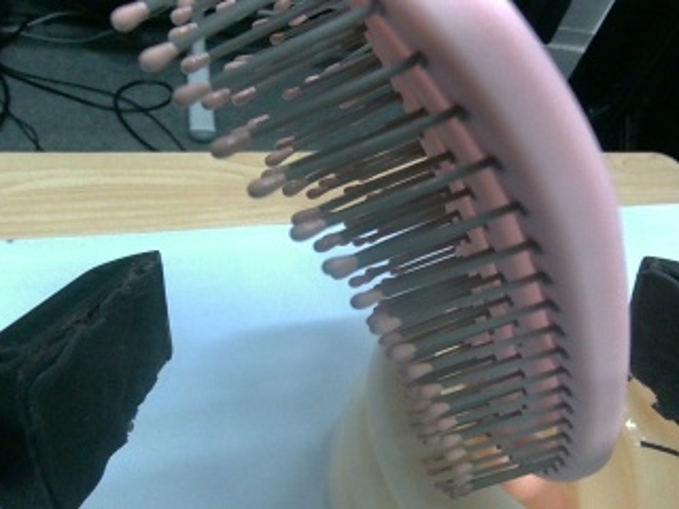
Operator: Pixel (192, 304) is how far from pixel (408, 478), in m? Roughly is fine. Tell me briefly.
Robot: It's about 0.15 metres.
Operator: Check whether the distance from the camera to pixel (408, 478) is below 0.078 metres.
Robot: Nope
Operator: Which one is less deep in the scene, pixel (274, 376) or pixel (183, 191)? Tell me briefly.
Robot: Pixel (274, 376), by the look of it.
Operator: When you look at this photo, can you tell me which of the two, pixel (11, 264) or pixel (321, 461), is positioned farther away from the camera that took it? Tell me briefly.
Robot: It's pixel (11, 264).
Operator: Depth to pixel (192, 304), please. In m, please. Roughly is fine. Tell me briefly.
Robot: It's roughly 0.23 metres from the lens.
